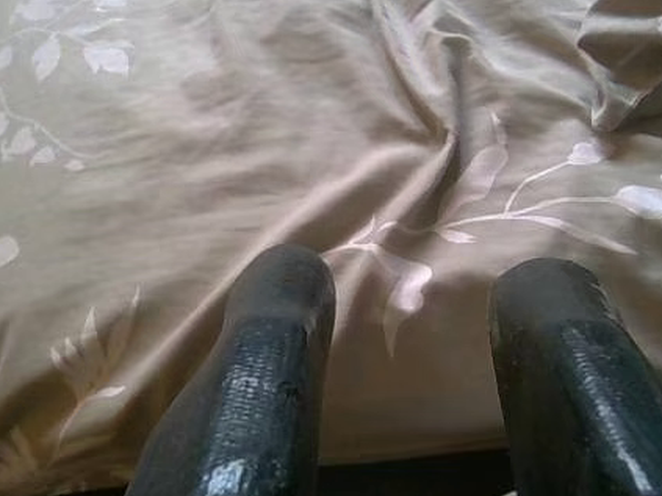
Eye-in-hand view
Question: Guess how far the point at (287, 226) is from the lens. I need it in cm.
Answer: ~31.6 centimeters

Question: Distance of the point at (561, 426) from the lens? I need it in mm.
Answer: ~67 millimeters

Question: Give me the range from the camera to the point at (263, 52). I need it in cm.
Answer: ~36.7 centimeters

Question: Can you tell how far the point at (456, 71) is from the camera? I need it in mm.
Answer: ~334 millimeters

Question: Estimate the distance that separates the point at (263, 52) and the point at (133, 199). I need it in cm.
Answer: ~11.4 centimeters

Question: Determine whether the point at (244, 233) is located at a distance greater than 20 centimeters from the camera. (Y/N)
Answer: Y

